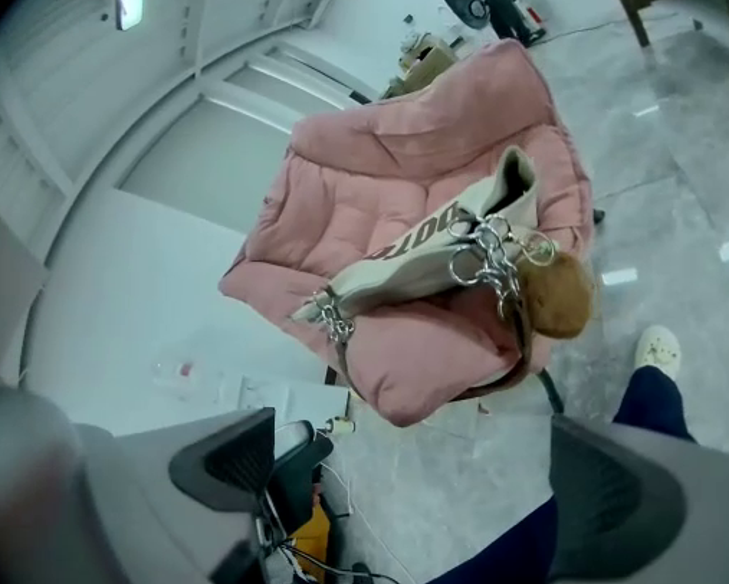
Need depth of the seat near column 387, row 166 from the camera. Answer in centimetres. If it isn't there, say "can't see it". 57.1cm
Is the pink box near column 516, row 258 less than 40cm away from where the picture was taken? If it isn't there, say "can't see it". can't see it
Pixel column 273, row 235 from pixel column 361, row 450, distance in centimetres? 124.0cm
